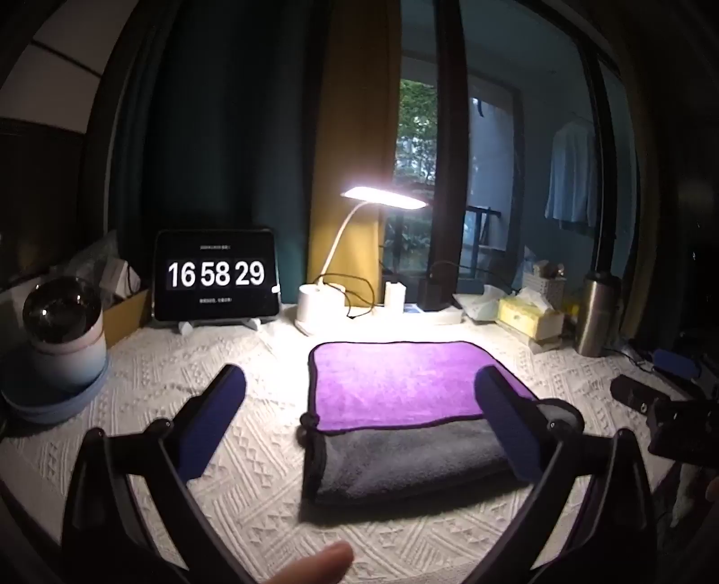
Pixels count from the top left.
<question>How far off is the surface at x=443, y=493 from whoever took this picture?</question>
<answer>17.9 cm.</answer>
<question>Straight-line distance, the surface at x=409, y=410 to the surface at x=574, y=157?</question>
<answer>209.3 cm.</answer>
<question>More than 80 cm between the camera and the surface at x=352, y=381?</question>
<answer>No.</answer>
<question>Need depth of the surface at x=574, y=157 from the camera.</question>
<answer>131.2 cm.</answer>
